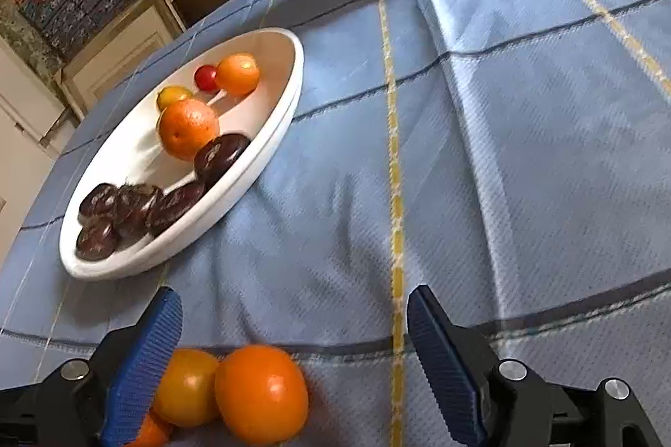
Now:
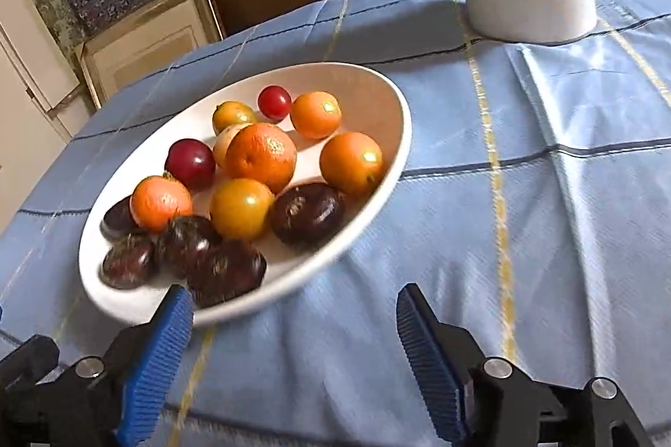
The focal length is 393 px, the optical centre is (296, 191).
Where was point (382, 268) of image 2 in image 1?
[289, 193]
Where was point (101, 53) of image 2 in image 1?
[79, 74]
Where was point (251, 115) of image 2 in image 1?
[187, 95]
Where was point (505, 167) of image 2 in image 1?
[400, 84]
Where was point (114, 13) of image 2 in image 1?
[84, 35]
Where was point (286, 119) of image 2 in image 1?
[221, 90]
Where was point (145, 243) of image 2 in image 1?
[107, 217]
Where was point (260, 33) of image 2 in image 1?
[207, 24]
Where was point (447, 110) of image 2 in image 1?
[353, 49]
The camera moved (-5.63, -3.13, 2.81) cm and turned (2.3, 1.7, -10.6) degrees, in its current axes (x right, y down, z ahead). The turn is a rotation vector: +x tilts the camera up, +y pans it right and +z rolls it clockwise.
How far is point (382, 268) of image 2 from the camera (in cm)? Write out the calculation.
Match in image 1: (289, 193)
Lens distortion: small
With the camera's turn undone = (289, 193) rotated by (-2.3, -1.7, 10.6) degrees = (276, 206)
Shift in x = 276 − 382 = -106 px
Pixels from centre = 276 − 296 = -20 px
Depth = (focal length × move right − pixels from centre × move ahead) ÷ shift = (393 × (-5.63) − (-20) × 2.81) ÷ (-106) = (-2212.59 − (-56.2)) ÷ (-106) = -2156.39 ÷ (-106) = 20.3 cm
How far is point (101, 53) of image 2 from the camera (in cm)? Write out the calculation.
Match in image 1: (79, 74)
Lens distortion: too large to triangulate
Depth ≈ 129.0 cm
